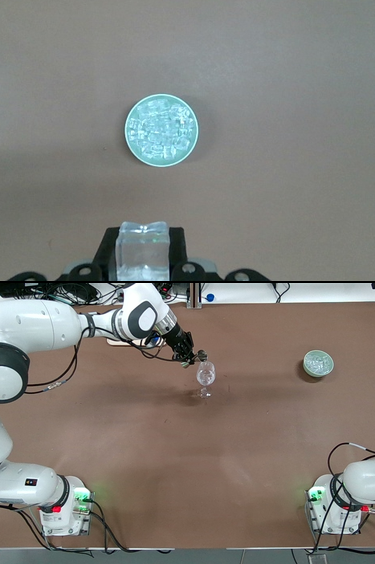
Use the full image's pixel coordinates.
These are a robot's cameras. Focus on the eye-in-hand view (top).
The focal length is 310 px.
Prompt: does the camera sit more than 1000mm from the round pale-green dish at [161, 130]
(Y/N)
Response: N.

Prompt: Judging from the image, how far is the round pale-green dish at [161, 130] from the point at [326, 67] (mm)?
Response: Best guess: 349mm.

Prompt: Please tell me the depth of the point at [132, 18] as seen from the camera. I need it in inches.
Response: The camera is 22.9in from the point at [132, 18].

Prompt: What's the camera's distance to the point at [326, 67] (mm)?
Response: It's about 629mm away.

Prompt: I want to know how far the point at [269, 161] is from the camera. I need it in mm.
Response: I'd say 644mm.

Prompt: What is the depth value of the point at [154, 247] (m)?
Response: About 0.138m.

